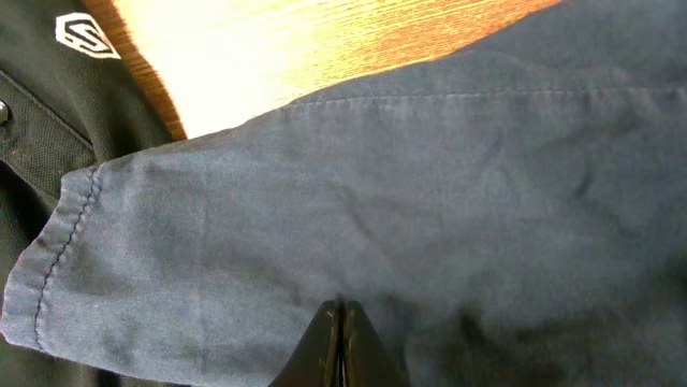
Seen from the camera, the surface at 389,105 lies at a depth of 11.1 cm.
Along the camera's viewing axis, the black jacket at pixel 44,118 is 13.4 cm out.
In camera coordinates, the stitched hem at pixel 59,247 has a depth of 10.6 cm.
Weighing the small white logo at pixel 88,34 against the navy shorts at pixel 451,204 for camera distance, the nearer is the navy shorts.
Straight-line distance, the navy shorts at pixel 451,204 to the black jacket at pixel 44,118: 15.5 cm.
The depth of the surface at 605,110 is 10.6 cm.
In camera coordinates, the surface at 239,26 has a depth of 14.3 cm.
